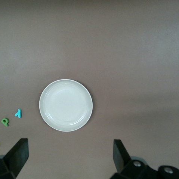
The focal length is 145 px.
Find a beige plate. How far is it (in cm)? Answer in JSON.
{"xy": [66, 105], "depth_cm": 55.3}
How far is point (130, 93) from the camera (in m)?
0.543
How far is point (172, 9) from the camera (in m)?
0.504
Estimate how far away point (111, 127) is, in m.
0.562
